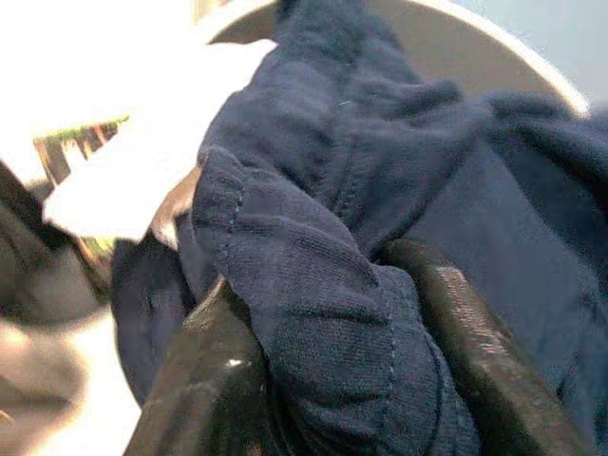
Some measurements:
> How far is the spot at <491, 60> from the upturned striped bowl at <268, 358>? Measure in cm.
not in frame
> Which is closer to the camera if you compare the spot at <299, 121> and the spot at <498, 148>?
spot at <299, 121>
> What distance separates the spot at <313, 323> from the camera? Measure in cm.
5.7
